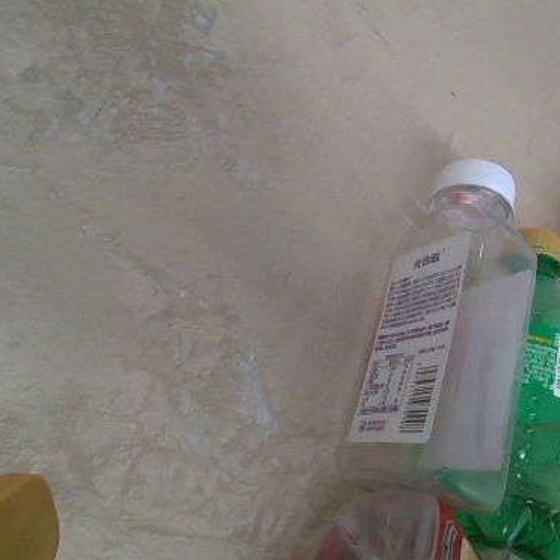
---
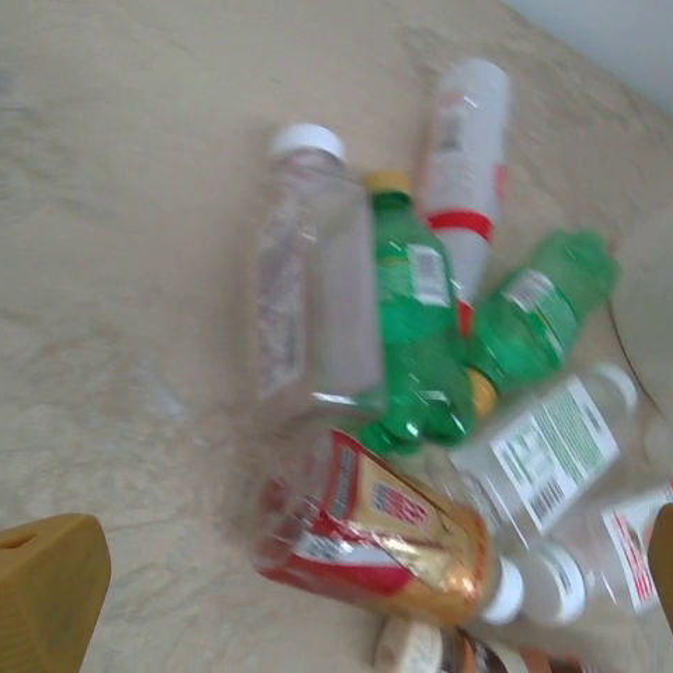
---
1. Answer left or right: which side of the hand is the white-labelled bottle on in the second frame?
right
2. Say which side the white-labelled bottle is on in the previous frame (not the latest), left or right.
right
